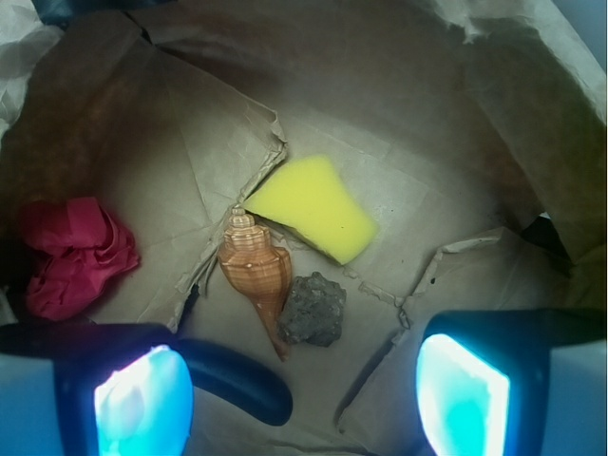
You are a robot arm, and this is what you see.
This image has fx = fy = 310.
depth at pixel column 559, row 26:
8.1 cm
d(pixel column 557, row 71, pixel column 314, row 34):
10.0 cm
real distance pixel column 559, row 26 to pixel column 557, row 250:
12.6 cm
